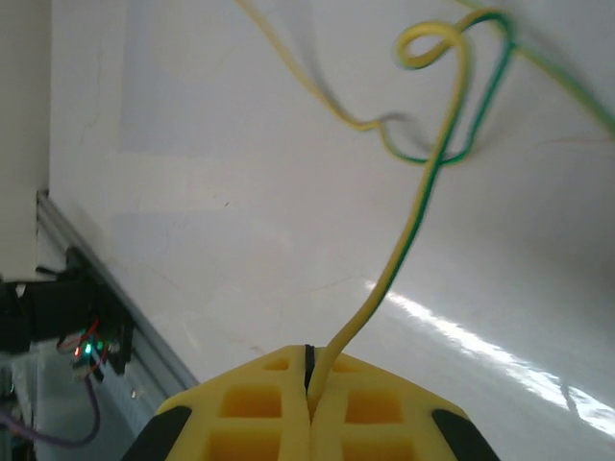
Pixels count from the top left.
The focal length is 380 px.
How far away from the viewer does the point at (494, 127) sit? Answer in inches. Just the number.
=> 5.0
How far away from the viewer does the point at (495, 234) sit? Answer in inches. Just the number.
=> 5.1
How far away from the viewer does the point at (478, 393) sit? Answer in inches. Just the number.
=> 5.3
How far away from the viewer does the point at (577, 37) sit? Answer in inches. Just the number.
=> 4.3
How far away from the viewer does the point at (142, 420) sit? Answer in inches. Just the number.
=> 14.4
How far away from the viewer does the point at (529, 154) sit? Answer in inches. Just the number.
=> 4.7
